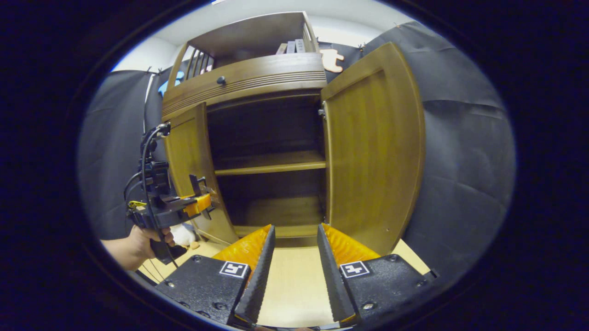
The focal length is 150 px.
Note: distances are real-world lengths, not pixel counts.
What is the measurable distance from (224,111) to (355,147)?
1.303 ft

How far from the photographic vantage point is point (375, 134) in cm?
16.8

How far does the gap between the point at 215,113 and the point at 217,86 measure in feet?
0.34

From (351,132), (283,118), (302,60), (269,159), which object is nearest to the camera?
(351,132)

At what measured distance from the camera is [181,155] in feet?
1.19

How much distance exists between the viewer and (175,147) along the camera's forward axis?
0.36 meters

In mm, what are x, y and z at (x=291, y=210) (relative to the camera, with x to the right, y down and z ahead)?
(-17, 218, 656)

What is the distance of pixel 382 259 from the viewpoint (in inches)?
2.46

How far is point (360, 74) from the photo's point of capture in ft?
0.50

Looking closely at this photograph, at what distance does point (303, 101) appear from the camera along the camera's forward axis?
0.45m

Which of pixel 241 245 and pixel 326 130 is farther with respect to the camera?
pixel 326 130

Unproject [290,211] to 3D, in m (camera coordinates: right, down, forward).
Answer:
(-0.023, 0.220, 0.653)

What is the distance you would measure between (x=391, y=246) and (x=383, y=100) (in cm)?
20.9

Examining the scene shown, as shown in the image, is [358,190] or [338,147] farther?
[338,147]

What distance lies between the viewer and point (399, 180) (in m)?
0.14

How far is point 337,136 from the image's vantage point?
30.4cm

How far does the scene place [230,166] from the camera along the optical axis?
46.0cm

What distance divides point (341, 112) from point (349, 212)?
231 millimetres

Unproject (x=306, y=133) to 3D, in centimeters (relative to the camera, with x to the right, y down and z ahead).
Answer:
(5.0, -18.4, 64.6)

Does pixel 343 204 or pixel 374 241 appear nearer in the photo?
pixel 374 241

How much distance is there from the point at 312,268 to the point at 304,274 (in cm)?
4.0

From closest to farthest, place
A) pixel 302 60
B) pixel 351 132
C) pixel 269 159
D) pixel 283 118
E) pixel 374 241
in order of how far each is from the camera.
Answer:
1. pixel 374 241
2. pixel 351 132
3. pixel 302 60
4. pixel 269 159
5. pixel 283 118

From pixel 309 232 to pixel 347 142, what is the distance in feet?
1.34
